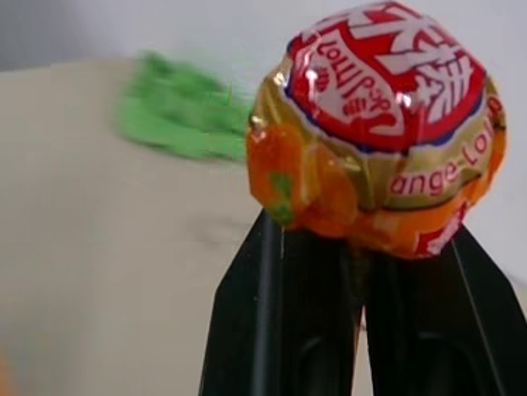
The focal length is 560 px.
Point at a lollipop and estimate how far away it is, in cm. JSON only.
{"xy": [376, 136], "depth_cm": 6.1}
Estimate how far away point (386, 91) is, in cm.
6.2
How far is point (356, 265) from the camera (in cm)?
6.9
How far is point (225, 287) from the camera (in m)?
0.064
